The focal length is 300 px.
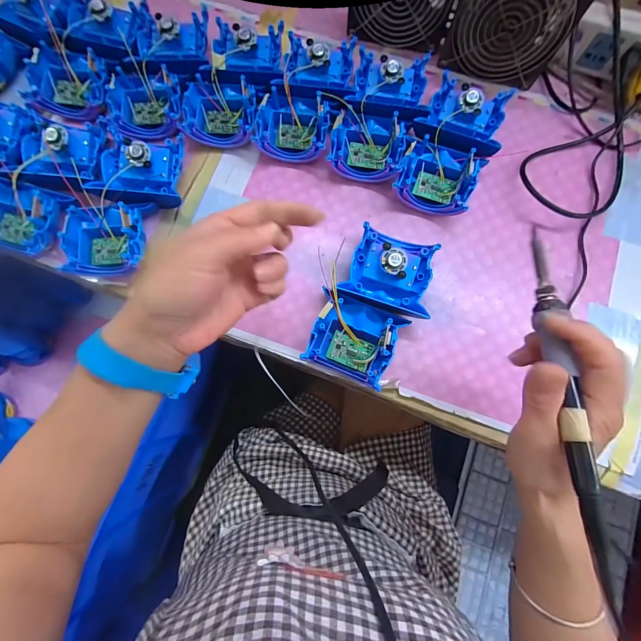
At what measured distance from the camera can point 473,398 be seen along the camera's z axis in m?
0.318

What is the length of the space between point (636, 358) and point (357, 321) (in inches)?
11.80

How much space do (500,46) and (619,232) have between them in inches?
9.94

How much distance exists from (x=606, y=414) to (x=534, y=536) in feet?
0.387

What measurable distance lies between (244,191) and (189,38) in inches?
7.99

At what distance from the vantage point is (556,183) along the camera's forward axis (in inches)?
14.07

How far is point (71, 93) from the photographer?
0.365 meters

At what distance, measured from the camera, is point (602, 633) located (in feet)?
0.752

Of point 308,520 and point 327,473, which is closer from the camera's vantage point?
point 308,520

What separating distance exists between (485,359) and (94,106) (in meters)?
0.532

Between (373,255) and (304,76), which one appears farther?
(304,76)

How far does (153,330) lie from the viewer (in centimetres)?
17.8

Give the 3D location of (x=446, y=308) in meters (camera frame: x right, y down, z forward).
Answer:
(0.136, -0.013, 0.330)

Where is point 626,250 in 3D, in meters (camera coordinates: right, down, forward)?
(0.344, -0.078, 0.342)

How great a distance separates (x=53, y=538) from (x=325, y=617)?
0.194m

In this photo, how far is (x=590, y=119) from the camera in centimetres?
38.0

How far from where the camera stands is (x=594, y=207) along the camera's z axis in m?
0.346

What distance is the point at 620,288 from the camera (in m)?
0.334

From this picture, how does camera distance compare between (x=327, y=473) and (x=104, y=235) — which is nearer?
(x=104, y=235)

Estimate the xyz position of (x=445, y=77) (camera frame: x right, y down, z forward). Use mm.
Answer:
(146, -284, 355)

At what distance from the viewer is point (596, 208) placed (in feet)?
1.131
